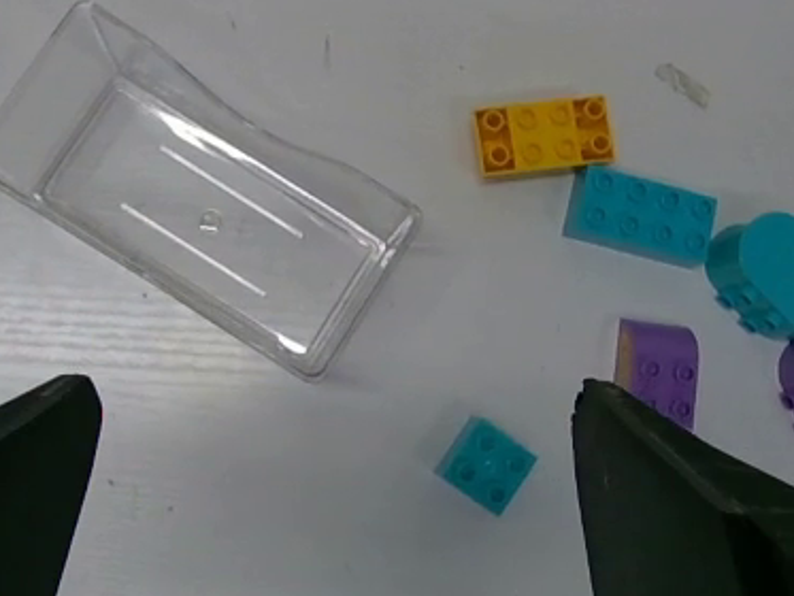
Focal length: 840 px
Operator: Where would you grab the yellow lego @ (556, 133), its left or right side, to pull it out toward the nearest side edge of the image?
Robot: right
Operator: Could the gripper sweep through the whole right half of the photo and hit the yellow lego @ (556, 133)?
Robot: yes
